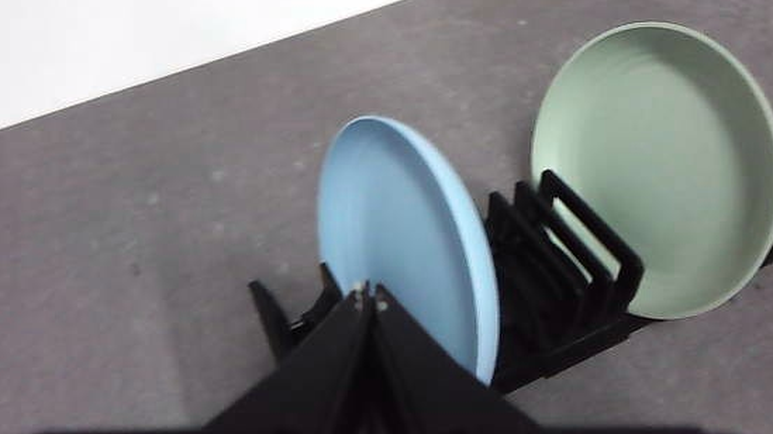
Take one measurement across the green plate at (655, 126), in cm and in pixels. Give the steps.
Real size ≈ 19.1 cm
Edge pixels: (585, 45), (750, 277)
Apparent size = sqrt((750 - 585)^2 + (277 - 45)^2) = 285 px
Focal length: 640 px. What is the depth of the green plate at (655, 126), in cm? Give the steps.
Distance from the camera = focal length * real size / apparent size = 640 * 19.1 / 285 = 42.9 cm
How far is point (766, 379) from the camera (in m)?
0.434
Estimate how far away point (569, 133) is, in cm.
50.8
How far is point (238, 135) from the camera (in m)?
0.679
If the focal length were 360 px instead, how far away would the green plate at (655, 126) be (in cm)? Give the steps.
Distance from the camera = focal length * real size / apparent size = 360 * 19.1 / 285 = 24.1 cm
